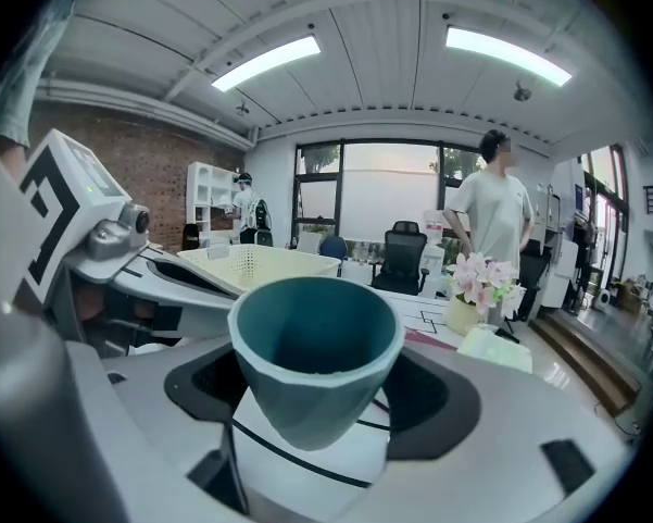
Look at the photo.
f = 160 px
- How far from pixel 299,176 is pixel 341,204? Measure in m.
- 1.02m
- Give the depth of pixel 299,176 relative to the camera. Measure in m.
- 2.93m
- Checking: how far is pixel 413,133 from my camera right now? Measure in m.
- 2.03m
